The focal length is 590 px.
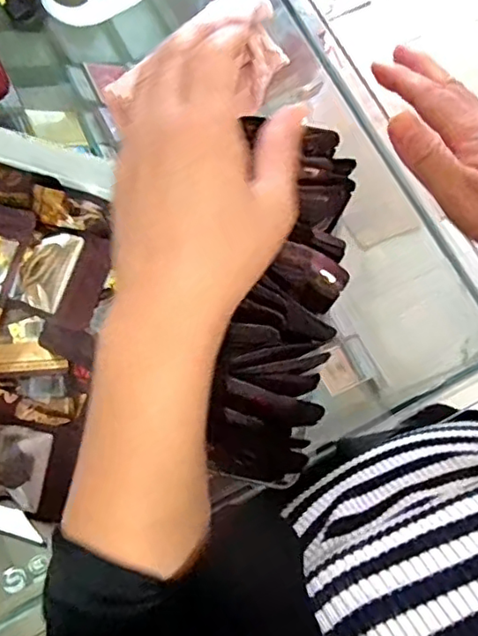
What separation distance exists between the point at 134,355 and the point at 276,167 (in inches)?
4.43

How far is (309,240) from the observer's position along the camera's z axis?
42.7cm

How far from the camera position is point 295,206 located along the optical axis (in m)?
0.286

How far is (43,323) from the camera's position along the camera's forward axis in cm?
46.1

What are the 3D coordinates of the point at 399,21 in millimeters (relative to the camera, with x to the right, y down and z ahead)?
(507, -942, 1915)

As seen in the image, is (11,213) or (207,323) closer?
(207,323)

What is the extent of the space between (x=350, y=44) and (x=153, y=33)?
1044 mm

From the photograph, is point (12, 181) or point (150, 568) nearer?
point (150, 568)

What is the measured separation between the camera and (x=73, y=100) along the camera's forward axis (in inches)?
30.22

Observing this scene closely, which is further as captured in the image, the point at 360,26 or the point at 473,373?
the point at 360,26

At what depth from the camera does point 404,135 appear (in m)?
0.342

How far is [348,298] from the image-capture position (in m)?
0.821

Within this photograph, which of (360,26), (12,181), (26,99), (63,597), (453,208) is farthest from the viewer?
(360,26)

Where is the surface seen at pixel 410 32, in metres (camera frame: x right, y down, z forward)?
(0.549, -0.923, 1.948)

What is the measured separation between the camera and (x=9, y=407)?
0.465 meters

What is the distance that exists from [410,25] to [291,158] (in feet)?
6.313

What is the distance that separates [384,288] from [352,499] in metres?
0.480

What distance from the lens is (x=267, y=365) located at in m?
0.399

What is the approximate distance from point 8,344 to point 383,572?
324 mm

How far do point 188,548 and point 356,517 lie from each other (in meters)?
0.109

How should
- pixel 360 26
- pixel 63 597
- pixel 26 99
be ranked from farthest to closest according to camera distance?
pixel 360 26
pixel 26 99
pixel 63 597

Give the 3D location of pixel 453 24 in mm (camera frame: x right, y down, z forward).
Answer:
(707, -975, 2014)

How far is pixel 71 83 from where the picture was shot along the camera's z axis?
0.762 metres
